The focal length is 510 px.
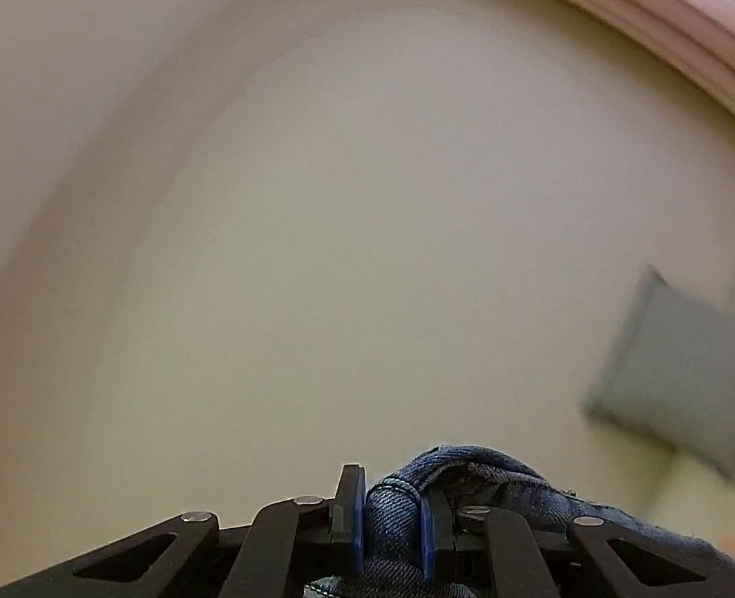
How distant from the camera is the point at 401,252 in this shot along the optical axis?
127.5cm

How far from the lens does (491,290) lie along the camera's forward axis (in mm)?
1244

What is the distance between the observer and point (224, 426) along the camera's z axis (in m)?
1.17

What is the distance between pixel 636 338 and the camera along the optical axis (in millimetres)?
1163

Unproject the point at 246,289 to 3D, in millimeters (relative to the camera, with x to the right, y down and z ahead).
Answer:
(-298, -28, 1259)

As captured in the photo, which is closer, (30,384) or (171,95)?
(30,384)

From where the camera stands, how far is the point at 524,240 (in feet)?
4.19

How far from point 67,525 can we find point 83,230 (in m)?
0.81

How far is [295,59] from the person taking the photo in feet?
4.75

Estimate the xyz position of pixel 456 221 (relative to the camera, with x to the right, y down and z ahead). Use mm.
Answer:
(222, -199, 1293)

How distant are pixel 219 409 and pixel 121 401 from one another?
0.27 meters

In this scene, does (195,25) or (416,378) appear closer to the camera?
(416,378)

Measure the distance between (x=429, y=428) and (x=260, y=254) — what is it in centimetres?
59.5

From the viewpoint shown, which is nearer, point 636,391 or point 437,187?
point 636,391

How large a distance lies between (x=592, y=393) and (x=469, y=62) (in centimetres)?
101.3

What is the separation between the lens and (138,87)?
4.534 ft

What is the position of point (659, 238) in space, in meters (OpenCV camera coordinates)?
(0.807, -0.193, 1.276)

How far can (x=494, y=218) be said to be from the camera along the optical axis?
50.91 inches

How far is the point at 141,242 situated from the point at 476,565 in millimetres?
1390

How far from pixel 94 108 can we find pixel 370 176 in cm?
82.8

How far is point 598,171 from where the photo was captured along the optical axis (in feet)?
4.36
